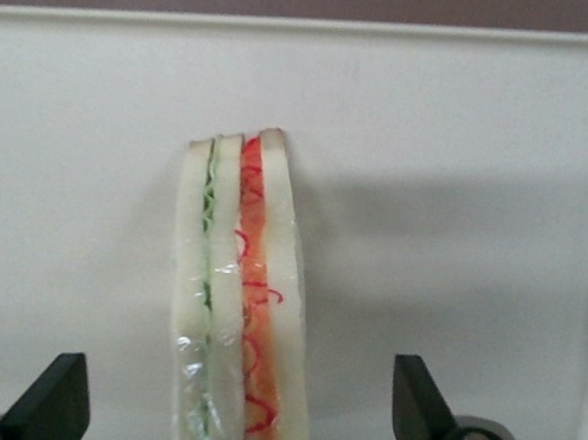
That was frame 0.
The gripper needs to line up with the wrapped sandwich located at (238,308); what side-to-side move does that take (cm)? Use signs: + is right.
-0.4

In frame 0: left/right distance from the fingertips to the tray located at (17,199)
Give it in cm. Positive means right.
-11.8

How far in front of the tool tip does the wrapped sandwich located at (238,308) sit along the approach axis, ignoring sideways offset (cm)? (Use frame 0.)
3.3

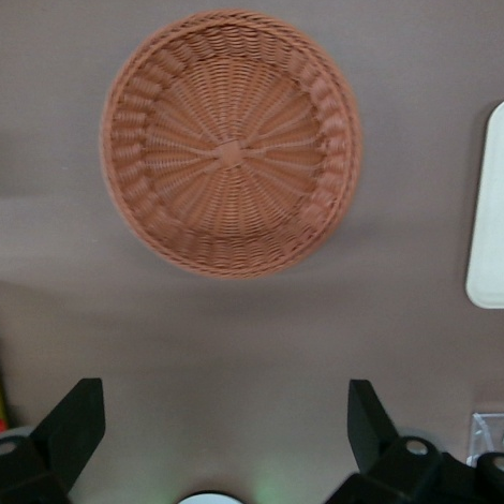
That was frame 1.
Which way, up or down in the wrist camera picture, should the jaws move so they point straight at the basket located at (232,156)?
up

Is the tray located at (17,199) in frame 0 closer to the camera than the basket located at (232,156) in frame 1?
yes

